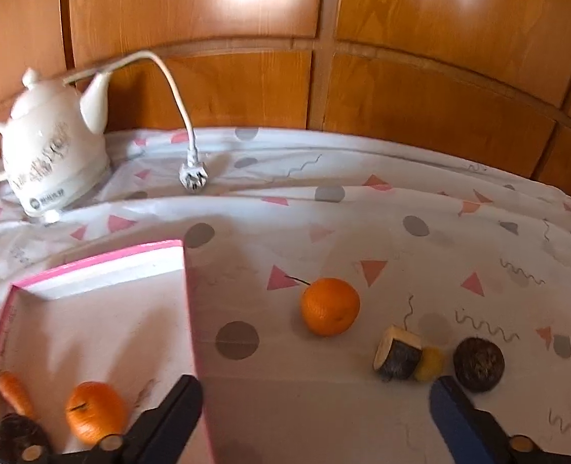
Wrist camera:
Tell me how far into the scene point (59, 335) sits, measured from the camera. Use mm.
197

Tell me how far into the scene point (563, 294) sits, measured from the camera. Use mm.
251

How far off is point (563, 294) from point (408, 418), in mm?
268

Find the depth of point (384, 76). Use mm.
361

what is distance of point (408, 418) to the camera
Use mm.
162

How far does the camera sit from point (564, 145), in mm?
354

